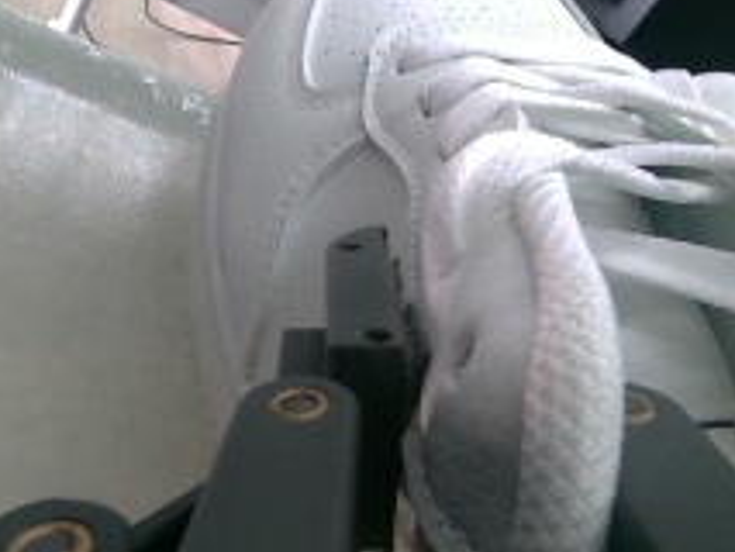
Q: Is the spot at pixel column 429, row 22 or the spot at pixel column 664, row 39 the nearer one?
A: I'd say the spot at pixel column 429, row 22.
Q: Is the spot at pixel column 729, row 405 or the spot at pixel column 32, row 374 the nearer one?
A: I'd say the spot at pixel column 729, row 405.
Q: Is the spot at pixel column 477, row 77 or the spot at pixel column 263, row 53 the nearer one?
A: I'd say the spot at pixel column 477, row 77.
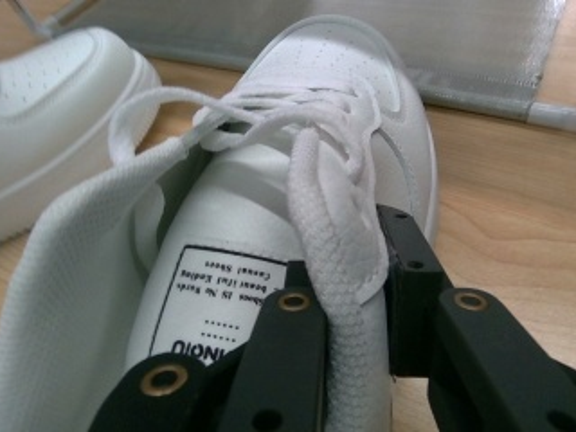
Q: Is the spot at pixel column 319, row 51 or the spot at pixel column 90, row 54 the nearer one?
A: I'd say the spot at pixel column 319, row 51.
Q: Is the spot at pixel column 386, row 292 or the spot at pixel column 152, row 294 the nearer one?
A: I'd say the spot at pixel column 386, row 292.
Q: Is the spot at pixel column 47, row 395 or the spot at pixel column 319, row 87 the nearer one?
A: I'd say the spot at pixel column 47, row 395.
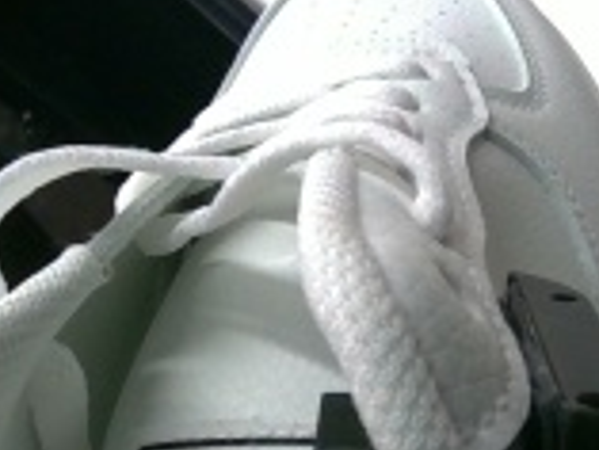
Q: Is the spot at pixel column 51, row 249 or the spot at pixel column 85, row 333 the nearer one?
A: I'd say the spot at pixel column 85, row 333.
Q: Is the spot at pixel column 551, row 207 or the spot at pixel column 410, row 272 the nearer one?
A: I'd say the spot at pixel column 410, row 272.
